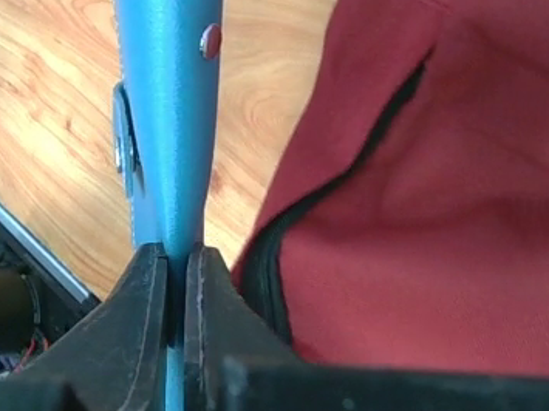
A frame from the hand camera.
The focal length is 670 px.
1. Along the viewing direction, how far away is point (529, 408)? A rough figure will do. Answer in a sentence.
From the look of it, point (529, 408) is 36 millimetres from the camera.
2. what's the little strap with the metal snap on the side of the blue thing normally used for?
fastening it shut
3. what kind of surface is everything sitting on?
it's a light brown surface with a wood grain pattern.
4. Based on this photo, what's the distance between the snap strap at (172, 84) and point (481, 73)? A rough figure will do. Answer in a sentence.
The estimated distance from point (481, 73) to the snap strap at (172, 84) is 129 millimetres.
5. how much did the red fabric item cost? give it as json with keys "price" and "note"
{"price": null, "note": "can't tell the price from the photo"}
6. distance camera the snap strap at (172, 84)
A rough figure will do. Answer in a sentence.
The camera sees the snap strap at (172, 84) at a depth of 119 millimetres.
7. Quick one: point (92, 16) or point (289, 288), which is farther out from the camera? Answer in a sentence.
Of point (289, 288) and point (92, 16), the camera is farther from point (92, 16).
